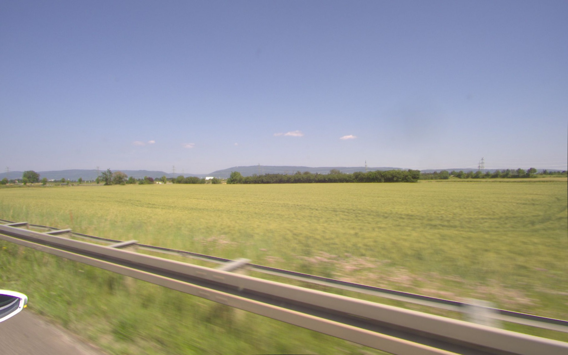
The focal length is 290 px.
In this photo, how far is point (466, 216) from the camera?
1943 cm

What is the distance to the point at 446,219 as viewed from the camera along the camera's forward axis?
1783cm

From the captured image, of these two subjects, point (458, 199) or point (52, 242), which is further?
point (458, 199)

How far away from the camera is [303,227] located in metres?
12.3

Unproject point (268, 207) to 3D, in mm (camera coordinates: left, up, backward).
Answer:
(1374, -2004, -25012)

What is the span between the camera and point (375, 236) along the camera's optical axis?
10248 millimetres

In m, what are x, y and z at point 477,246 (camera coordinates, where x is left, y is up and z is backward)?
(-5.90, -1.87, -8.87)

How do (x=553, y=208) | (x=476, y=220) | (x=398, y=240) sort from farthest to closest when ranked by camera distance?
(x=553, y=208) → (x=476, y=220) → (x=398, y=240)

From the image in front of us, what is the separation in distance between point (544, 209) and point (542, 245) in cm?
1928

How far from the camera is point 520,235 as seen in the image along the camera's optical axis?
11721mm

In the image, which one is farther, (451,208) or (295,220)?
(451,208)

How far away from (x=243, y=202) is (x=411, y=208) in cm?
1658

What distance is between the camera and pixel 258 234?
10.6m

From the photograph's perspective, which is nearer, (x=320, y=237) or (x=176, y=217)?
(x=320, y=237)

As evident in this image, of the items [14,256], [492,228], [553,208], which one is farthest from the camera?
[553,208]

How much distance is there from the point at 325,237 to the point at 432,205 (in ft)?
68.8

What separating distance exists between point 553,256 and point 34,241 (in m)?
11.8

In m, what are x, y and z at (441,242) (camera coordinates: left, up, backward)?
(-5.08, -1.85, -9.40)

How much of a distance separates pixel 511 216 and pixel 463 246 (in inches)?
587

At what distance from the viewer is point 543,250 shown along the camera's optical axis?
26.6 ft

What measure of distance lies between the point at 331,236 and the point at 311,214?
10.7 meters

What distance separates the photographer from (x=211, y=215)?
18.4 meters

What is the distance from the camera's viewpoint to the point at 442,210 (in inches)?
885
